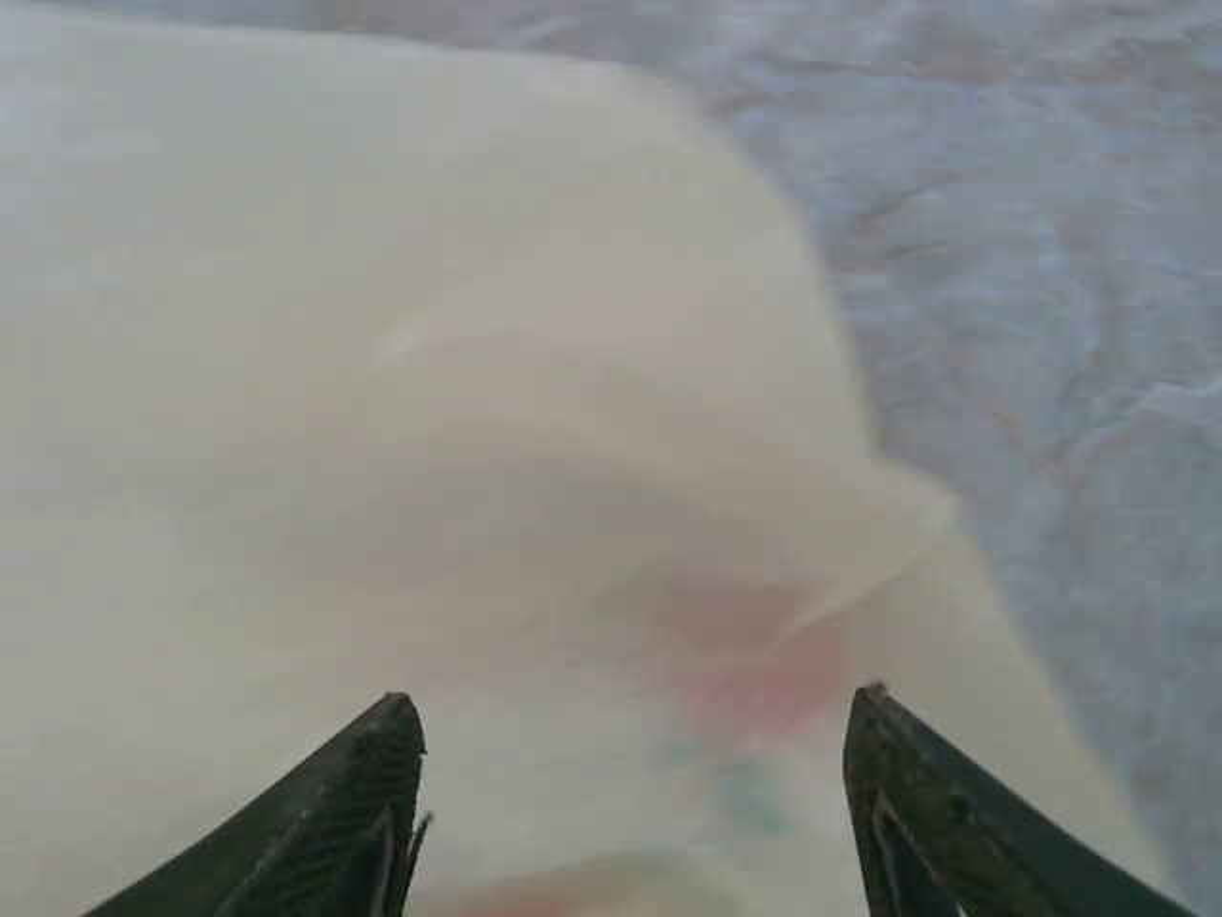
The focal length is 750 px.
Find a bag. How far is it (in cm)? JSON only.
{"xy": [426, 367], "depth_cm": 19.0}
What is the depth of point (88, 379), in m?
0.194
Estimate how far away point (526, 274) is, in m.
0.195
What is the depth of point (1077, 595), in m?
0.168
